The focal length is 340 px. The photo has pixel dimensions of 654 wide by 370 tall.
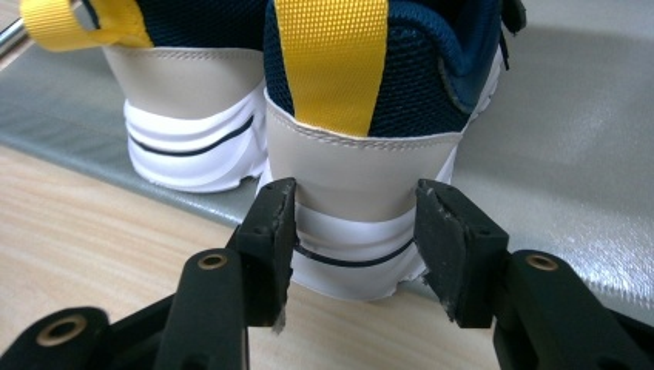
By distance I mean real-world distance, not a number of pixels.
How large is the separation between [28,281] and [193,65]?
0.134m

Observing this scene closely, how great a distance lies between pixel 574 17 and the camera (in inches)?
8.72

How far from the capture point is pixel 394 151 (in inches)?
3.38

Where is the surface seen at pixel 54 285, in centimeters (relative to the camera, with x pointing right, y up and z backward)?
(-12.9, -4.8, -15.8)

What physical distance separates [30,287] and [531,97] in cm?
27.8

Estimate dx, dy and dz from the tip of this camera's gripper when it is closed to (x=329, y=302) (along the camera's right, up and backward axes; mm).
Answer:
(-8, -44, -32)

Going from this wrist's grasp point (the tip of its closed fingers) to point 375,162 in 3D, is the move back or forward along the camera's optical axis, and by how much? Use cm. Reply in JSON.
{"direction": "back", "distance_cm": 2.5}

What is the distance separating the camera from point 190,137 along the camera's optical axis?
14.7 centimetres

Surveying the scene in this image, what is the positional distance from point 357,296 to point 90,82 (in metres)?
0.226

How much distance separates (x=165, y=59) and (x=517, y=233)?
16.4cm

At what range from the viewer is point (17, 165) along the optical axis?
0.648 ft

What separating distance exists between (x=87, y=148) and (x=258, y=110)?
11.3 cm

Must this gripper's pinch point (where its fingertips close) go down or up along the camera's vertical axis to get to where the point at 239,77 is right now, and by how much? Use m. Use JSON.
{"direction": "up", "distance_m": 0.051}

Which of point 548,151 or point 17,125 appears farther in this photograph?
point 17,125

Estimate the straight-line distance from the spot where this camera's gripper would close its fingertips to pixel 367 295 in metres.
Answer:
0.048

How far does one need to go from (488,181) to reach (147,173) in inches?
6.55

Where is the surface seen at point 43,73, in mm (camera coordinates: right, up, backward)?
(-199, 79, -235)

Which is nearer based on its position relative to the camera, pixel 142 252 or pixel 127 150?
pixel 142 252

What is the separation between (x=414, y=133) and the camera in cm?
9.0

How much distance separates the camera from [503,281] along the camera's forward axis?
0.070 m

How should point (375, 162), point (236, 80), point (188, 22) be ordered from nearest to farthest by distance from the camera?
point (375, 162), point (188, 22), point (236, 80)

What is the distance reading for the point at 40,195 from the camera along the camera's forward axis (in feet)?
0.609

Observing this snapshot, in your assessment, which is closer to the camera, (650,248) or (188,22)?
(188,22)

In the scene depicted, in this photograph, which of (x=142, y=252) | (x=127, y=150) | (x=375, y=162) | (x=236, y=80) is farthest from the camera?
(x=127, y=150)

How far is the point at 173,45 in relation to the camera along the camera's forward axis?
0.123m

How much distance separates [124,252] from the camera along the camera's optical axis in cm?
16.4

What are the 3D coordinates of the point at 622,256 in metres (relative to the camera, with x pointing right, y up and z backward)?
(0.126, -0.031, -0.142)
